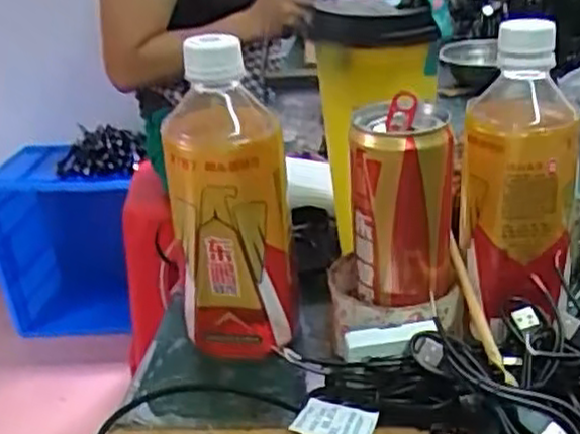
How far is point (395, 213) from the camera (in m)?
0.398
